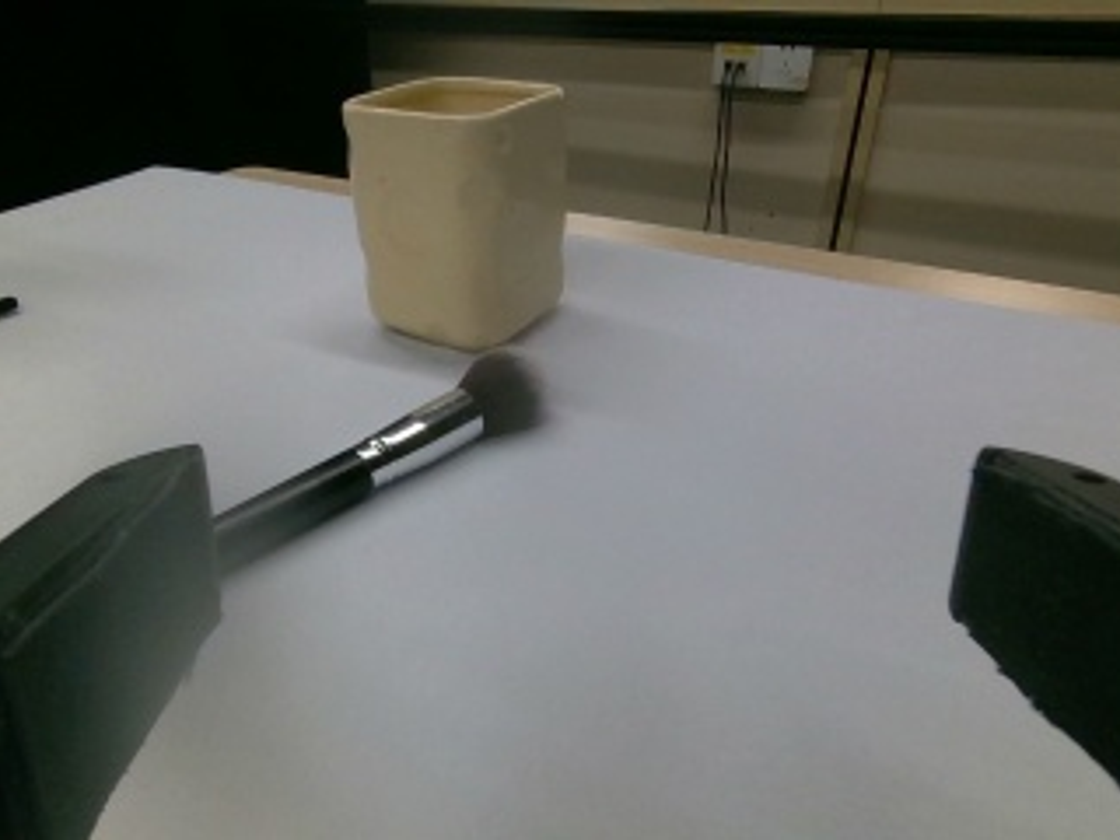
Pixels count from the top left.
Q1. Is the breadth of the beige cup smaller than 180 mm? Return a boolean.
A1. true

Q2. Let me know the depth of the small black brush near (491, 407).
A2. That's 294 mm.

